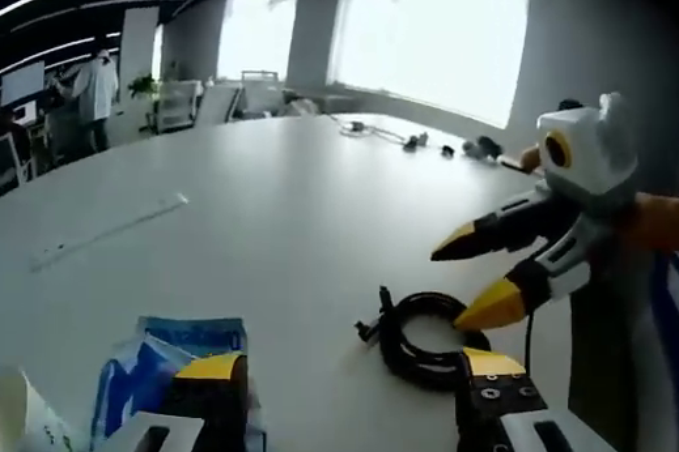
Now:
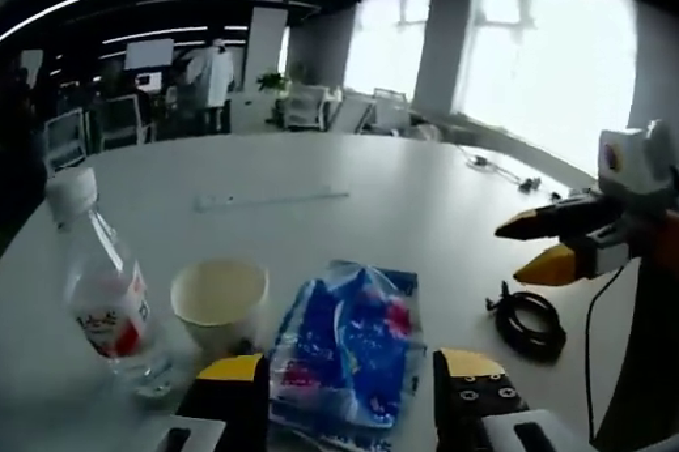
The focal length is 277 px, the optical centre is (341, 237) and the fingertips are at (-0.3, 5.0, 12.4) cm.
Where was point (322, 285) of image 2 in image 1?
[119, 367]
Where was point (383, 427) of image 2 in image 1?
out of view
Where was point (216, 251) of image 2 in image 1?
[44, 323]
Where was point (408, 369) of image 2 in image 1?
out of view
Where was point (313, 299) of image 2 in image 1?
[112, 389]
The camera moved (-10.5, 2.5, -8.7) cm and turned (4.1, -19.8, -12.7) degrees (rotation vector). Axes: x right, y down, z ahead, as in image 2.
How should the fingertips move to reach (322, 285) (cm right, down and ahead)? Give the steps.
Match in image 1: (119, 367)
Lens distortion: too large to triangulate
Depth ≈ 26.5 cm
Right of the camera = (x - centre x) * depth / focal length = (322 - 341) * 26.5 / 277 = -1.8 cm
Down from the camera = (y - centre y) * depth / focal length = (285 - 237) * 26.5 / 277 = 4.6 cm
Offset = (right, down, depth) - fingertips = (-1.8, 4.6, 26.5) - (-0.3, 5.0, 12.4) = (-1.5, -0.4, 14.1) cm
Between the fingers? no
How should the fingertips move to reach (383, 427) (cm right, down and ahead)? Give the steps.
Match in image 1: out of view, so can't triangulate
Depth ≈ 16.6 cm
Right of the camera ≈ 3.1 cm
Down from the camera ≈ 14.0 cm
Offset = (right, down, depth) - fingertips = (3.1, 14.0, 16.6) - (-0.3, 5.0, 12.4) = (3.4, 9.0, 4.2) cm
Between the fingers? no
